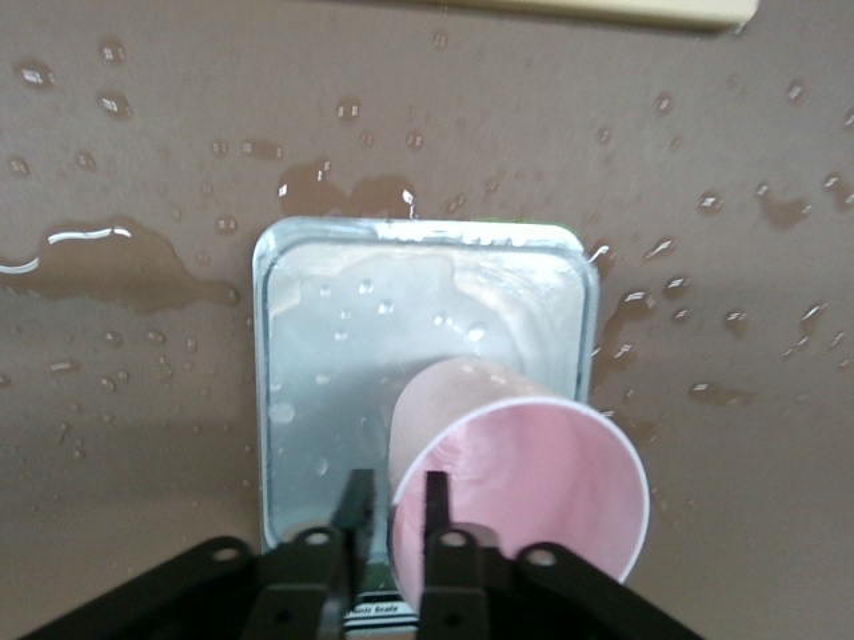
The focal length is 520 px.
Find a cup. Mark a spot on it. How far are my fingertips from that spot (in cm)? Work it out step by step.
Where the fingertips would meet: at (398, 521), depth ≈ 16.4 cm
Cup: at (541, 470), depth ≈ 21.4 cm
Forward = object depth - fingertip depth = 21.4 - 16.4 = 5.0 cm
Right of the fingertips ≈ 5.6 cm
Down from the fingertips ≈ -0.2 cm
Straight-line distance = sqrt(forward^2 + right^2 + down^2) = sqrt(5.0^2 + 5.6^2 + (-0.2)^2) = 7.5 cm
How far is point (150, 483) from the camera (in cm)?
24.8
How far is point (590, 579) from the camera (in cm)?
10.6
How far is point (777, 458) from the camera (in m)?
0.294
